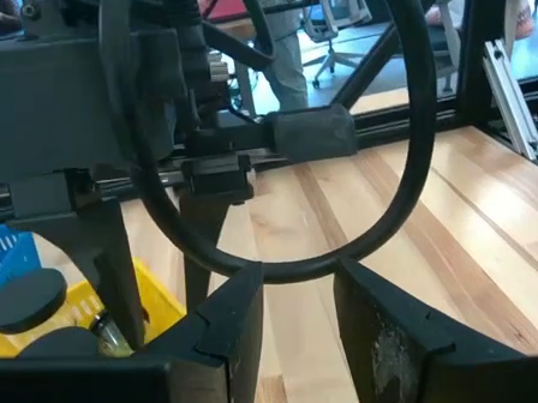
The along-axis distance from the fingertips to the yellow tray near (166,311) works out to 0.138m.
The lateral offset of the yellow tray near (166,311) from the gripper fingertips is 0.082m left.
In tool coordinates, the vertical delta from the gripper's pointing axis to the yellow tray near (166,311) is 0.109m down.
